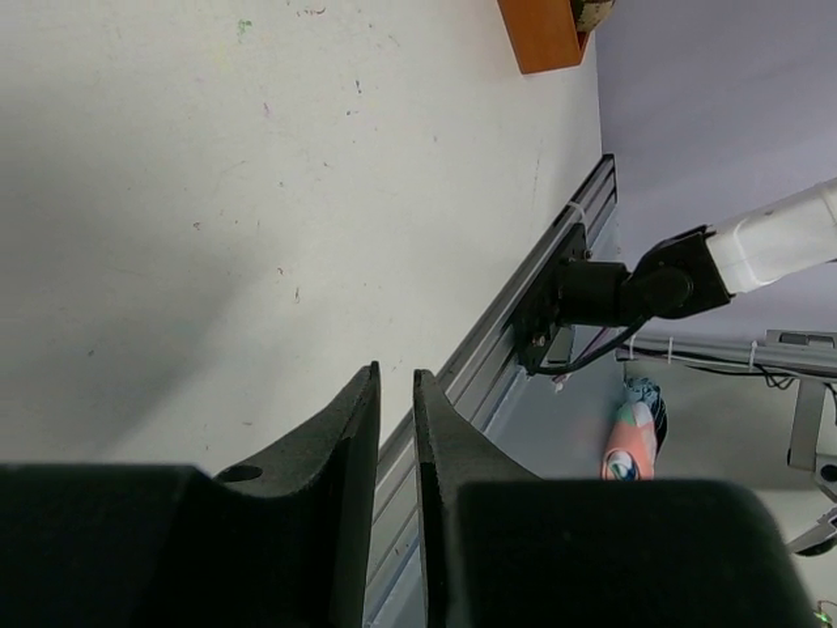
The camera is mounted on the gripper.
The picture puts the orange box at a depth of 0.382 m.
